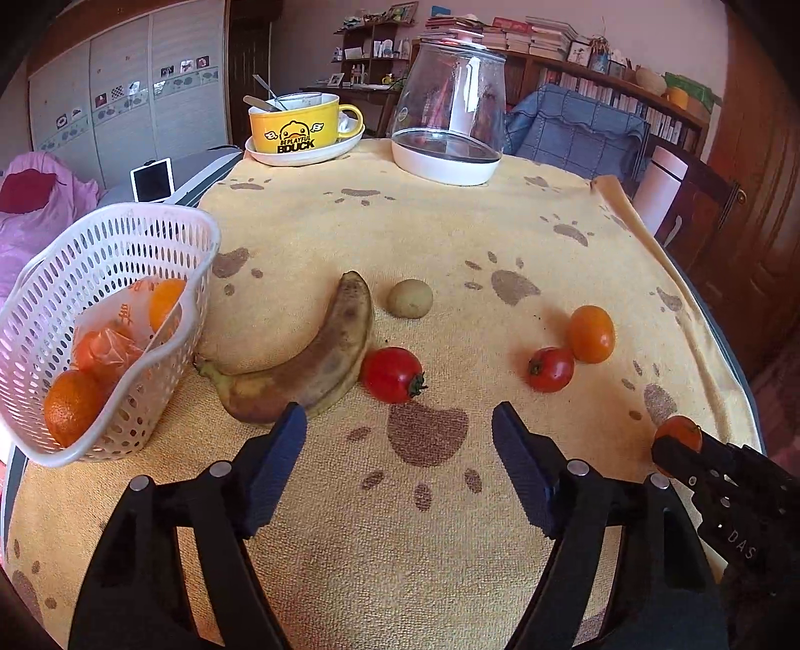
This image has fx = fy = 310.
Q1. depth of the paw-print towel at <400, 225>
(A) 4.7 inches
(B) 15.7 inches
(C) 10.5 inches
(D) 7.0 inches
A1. C

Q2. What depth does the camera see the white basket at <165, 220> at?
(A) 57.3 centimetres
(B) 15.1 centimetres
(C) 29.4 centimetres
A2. B

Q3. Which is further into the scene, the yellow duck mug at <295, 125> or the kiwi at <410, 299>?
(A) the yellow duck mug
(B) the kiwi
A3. A

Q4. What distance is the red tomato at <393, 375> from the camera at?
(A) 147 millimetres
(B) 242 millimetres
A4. A

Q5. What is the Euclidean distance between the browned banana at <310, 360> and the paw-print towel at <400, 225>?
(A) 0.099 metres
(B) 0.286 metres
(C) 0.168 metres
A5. C

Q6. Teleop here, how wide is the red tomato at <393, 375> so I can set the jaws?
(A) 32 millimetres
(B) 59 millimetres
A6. A

